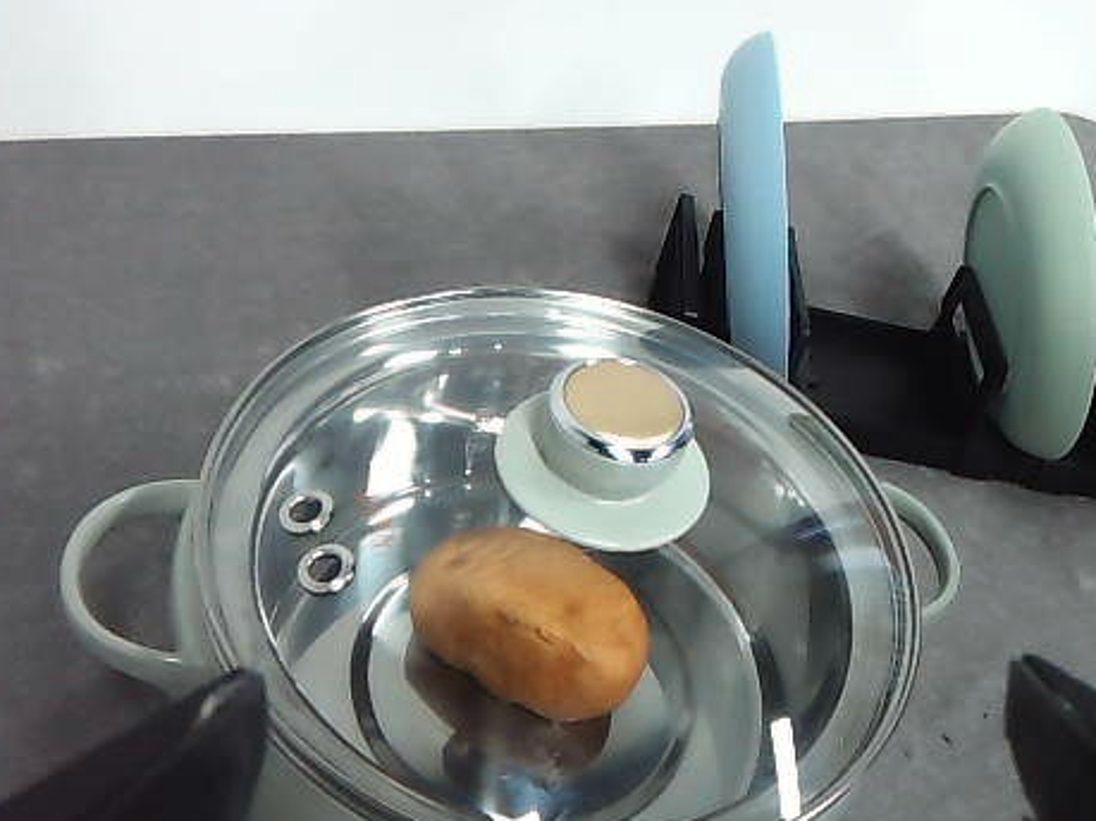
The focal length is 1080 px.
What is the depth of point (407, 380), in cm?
41.1
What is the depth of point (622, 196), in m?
0.792
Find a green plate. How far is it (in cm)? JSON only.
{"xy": [1032, 230], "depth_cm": 56.4}
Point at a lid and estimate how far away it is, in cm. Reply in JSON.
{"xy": [364, 454], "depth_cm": 40.1}
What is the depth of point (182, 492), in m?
0.359
